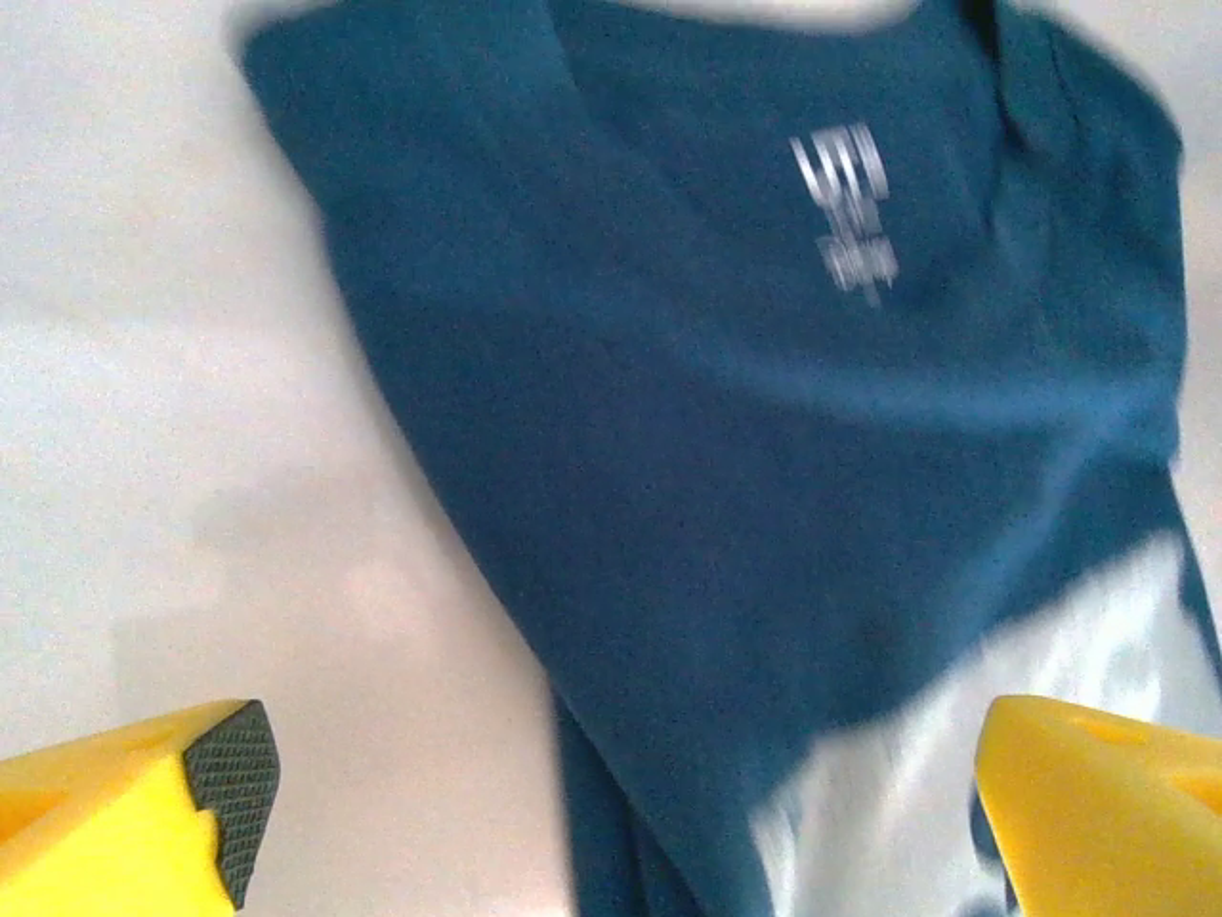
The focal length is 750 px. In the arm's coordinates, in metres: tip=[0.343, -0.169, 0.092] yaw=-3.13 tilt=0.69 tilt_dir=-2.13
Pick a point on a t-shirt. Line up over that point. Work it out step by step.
T-shirt: at (770, 335)
Where the gripper would land: (485, 659)
Gap right in the picture ≈ 0.057 m
Gap up in the picture ≈ 0.069 m
Picture right, in the arm's axes = (cos(yaw), sin(yaw)) = (cos(-3.13), sin(-3.13)) = (-1.000, -0.012)
Picture up, in the arm's axes = (-sin(yaw), cos(yaw)) = (0.012, -1.000)
Move = gap right × picture right + gap up × picture up = 0.057 × (-1.000, -0.012) + 0.069 × (0.012, -1.000) = (-0.056, -0.070) m
Goal = tip + move = (0.343, -0.169) + (-0.056, -0.070) = (0.287, -0.239) m
Distance to move = √((-0.056)² + (-0.070)²) = 0.090 m
Lined up already (within 0.02 m)? 0.090 ≥ 0.02, so no
